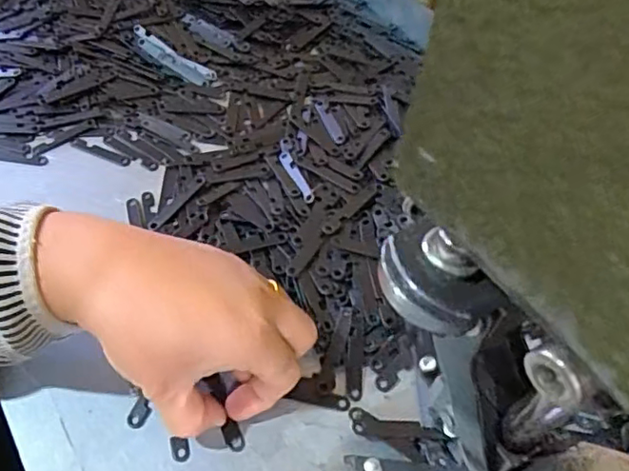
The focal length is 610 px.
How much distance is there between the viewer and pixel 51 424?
0.311m

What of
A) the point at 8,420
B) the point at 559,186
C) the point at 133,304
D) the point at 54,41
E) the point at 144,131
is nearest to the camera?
the point at 559,186

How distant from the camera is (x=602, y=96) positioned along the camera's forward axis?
0.232 feet

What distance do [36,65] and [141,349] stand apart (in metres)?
0.313

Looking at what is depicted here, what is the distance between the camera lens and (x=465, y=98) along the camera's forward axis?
8.7cm

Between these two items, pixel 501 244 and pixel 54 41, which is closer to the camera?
pixel 501 244

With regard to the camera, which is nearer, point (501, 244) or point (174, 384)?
point (501, 244)

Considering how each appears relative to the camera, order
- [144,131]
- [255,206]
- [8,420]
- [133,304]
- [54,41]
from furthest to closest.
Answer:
[54,41] > [144,131] > [255,206] > [8,420] > [133,304]

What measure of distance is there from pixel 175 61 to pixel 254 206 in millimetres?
170

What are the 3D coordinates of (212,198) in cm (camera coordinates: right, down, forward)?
(-6.8, -2.5, 39.6)

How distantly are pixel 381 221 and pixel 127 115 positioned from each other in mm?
209

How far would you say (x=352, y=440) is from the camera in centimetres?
32.1

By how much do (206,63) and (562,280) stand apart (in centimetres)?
43.5

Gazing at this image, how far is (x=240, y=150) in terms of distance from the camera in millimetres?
427

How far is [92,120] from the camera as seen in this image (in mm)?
437

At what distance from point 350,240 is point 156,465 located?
16.9 centimetres

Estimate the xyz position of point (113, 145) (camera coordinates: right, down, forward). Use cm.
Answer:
(-14.8, -6.7, 42.9)

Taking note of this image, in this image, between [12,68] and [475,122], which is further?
[12,68]

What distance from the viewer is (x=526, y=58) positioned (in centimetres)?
7.6

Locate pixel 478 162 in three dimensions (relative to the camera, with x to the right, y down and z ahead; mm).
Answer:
(23, -11, 92)

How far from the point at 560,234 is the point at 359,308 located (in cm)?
27.6

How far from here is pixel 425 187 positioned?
10.6 cm

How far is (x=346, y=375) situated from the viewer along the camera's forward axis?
1.114ft
